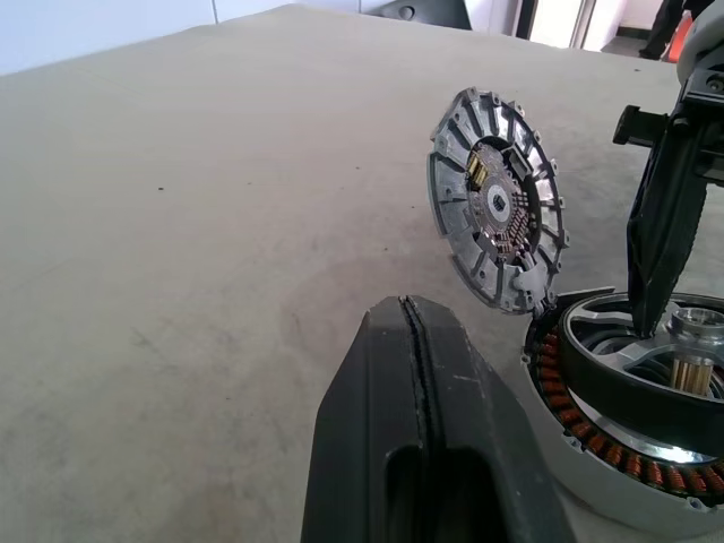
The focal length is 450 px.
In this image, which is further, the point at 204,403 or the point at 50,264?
the point at 50,264

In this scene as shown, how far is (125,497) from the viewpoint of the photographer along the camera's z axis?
0.146 meters

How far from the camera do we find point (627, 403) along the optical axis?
0.447 ft

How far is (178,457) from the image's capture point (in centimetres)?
15.7

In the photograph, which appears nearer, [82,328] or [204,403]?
[204,403]

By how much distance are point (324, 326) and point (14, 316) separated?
154 millimetres

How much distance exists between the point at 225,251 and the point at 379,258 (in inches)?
3.40

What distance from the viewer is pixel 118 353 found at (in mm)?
193

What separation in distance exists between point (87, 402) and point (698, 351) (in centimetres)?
22.3

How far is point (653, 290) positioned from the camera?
0.487 feet

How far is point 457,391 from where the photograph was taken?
65 millimetres

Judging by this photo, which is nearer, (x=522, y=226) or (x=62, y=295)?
(x=522, y=226)

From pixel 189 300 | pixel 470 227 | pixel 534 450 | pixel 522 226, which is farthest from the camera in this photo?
pixel 189 300

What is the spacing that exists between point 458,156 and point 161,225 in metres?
0.192

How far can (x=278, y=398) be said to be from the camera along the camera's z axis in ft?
0.580

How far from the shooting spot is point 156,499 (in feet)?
0.477

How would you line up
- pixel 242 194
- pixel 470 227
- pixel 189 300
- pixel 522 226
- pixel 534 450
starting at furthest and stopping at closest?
1. pixel 242 194
2. pixel 189 300
3. pixel 522 226
4. pixel 470 227
5. pixel 534 450

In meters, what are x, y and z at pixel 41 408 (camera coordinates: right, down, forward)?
(-0.130, 0.055, 0.173)

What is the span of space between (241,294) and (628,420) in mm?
171

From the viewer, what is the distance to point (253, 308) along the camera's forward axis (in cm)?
21.5

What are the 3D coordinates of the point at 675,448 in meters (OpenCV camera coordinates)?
(0.095, 0.054, 0.134)

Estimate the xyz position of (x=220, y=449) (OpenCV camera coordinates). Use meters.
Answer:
(-0.053, 0.065, 0.160)

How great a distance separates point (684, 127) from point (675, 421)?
0.324ft
